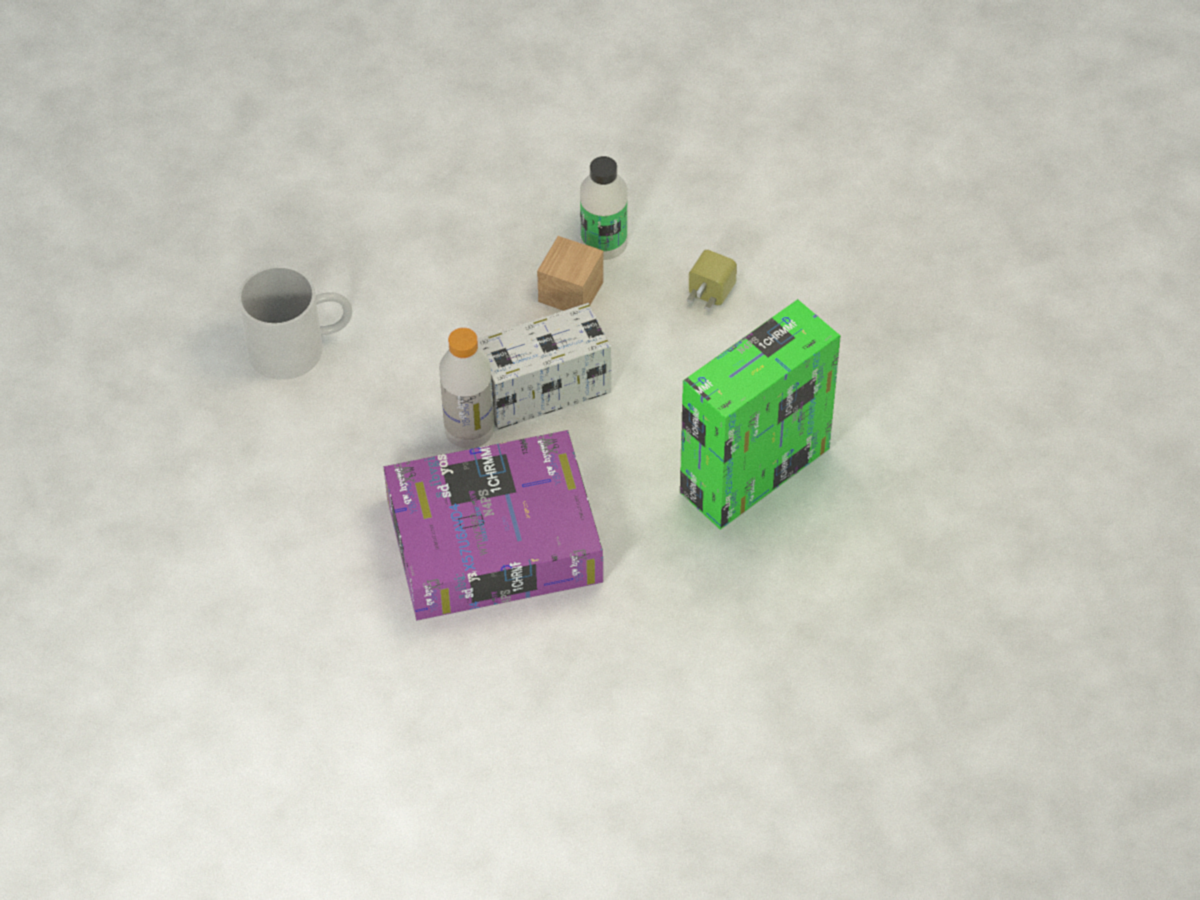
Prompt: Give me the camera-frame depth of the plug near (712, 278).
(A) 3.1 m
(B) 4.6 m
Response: (A) 3.1 m

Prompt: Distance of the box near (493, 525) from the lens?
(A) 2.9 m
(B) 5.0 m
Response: (A) 2.9 m

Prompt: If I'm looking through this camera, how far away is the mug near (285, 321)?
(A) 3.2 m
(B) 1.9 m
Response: (A) 3.2 m

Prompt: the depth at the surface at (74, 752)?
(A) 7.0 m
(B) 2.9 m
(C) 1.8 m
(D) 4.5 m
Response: (B) 2.9 m

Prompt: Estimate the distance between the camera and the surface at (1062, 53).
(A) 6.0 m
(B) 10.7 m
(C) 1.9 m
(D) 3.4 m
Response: (D) 3.4 m

